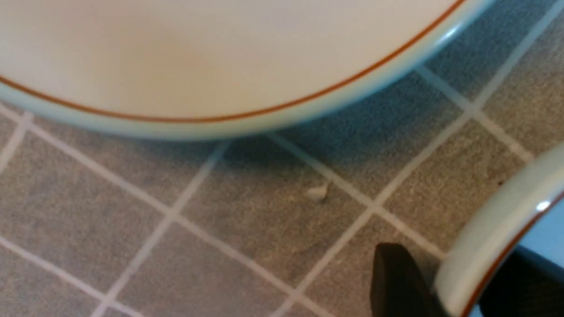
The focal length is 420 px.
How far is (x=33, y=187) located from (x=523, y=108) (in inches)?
5.65

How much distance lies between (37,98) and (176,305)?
77 millimetres

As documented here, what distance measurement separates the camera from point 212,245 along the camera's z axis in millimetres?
132

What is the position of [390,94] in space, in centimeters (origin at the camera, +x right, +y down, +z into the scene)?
(3.0, -1.8, 11.7)

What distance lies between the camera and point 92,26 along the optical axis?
10.2 centimetres

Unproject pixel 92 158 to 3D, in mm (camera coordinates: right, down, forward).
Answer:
(-55, 0, 124)

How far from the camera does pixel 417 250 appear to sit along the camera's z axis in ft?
0.432

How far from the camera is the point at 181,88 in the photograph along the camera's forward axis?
103 millimetres

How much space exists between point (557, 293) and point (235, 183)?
0.084m

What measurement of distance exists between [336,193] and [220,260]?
4.3 centimetres

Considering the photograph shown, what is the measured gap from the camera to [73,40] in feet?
0.333

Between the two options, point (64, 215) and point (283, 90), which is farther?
point (64, 215)

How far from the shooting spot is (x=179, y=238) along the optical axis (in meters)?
0.131

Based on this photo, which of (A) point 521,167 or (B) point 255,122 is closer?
(B) point 255,122

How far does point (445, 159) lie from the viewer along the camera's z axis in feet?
0.401

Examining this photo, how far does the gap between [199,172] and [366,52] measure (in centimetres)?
5.9

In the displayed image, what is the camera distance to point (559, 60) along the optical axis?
0.113 meters

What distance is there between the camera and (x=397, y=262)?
10.5 cm

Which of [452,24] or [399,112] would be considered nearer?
[452,24]

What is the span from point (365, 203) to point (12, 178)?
0.105 metres

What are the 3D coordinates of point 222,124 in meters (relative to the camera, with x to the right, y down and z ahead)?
(-0.014, -0.008, 0.103)
